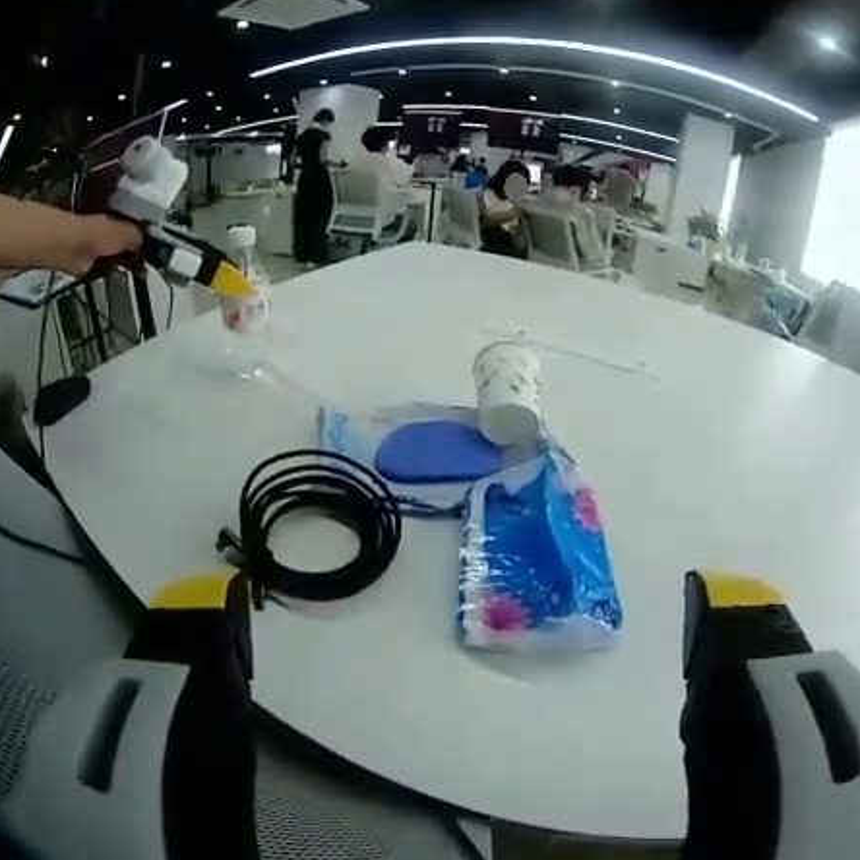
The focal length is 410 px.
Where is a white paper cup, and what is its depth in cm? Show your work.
Location: (508, 367)
Edges: (507, 343), (507, 444)
Size in the image = 444 - 343 = 101 px
True size ~ 9.6 cm
Depth = focal length * true size / size in the image = 410 * 9.6 / 101 = 39.0 cm
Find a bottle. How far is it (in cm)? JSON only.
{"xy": [246, 314], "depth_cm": 40.0}
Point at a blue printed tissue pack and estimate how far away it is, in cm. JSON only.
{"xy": [539, 593], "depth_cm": 23.0}
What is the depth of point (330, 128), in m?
2.930
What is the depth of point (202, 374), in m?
0.440
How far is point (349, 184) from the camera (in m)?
2.693
